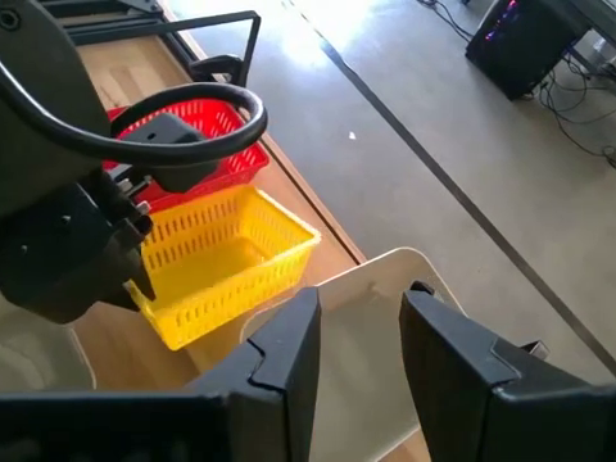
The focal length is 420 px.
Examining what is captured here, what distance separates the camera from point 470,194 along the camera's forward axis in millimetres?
2007

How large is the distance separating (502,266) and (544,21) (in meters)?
1.506

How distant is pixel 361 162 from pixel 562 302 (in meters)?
1.095

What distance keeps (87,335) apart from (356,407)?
259mm

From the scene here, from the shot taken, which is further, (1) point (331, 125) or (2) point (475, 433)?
(1) point (331, 125)

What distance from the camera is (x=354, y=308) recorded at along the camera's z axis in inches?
17.57

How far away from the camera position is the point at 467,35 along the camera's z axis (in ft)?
9.501

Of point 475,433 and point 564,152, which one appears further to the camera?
point 564,152

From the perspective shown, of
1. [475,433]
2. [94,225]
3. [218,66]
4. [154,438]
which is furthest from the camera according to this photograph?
[218,66]

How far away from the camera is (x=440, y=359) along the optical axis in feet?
0.255

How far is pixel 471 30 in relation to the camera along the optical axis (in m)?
2.952

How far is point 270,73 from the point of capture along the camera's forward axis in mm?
2034

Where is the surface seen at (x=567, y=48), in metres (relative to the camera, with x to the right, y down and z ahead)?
(1.456, -1.025, 2.272)

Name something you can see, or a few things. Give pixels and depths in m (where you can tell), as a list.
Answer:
- grey-white basket [374, 289]: 0.451 m
- yellow basket [226, 257]: 0.452 m
- black wire shelf [190, 23]
- red basket [194, 128]

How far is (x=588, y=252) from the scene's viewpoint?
204.7cm

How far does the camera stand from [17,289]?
0.611ft

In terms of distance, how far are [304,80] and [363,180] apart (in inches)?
25.25

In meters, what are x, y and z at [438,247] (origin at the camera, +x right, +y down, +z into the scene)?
(0.556, 0.068, 1.760)
